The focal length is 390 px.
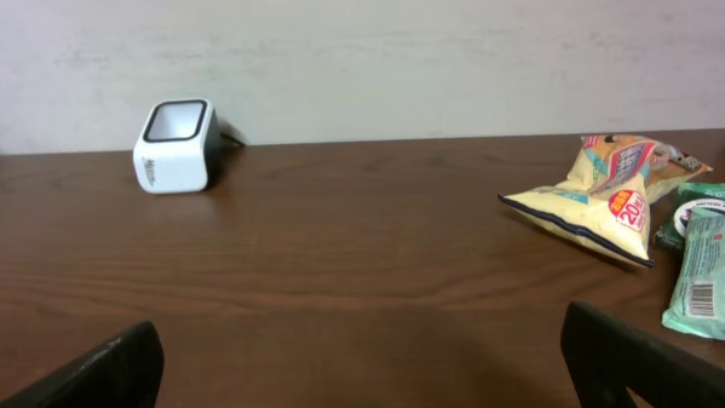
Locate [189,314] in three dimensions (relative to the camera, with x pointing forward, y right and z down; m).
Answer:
(0.323, -0.145, 0.092)

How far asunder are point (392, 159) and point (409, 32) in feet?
0.558

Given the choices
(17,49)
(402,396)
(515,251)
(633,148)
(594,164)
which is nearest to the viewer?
(402,396)

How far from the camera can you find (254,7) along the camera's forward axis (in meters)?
0.503

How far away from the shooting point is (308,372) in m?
0.275

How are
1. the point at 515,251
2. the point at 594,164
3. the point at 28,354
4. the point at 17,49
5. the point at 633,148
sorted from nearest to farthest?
the point at 28,354 → the point at 515,251 → the point at 633,148 → the point at 594,164 → the point at 17,49

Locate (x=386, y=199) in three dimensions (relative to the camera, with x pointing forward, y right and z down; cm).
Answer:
(46.8, 2.8, -0.6)

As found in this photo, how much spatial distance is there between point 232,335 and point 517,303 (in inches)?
9.04

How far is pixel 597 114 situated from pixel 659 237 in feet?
0.945

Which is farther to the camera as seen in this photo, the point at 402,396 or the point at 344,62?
the point at 344,62

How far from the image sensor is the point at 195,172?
0.469m

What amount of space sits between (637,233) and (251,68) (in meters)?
0.490

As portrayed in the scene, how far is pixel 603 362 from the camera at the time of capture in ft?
0.252

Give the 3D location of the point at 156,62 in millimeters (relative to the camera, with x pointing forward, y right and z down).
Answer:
(541, -290, -200)

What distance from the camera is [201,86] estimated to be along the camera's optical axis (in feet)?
1.839

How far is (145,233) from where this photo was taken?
42.4 centimetres

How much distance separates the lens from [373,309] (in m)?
0.323

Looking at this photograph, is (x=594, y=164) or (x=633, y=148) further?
(x=594, y=164)

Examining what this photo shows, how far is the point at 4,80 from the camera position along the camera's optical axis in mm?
559

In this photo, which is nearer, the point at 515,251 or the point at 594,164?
the point at 515,251

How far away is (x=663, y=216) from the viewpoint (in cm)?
40.8

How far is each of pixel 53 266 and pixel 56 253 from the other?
2.5cm

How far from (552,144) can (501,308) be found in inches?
14.00
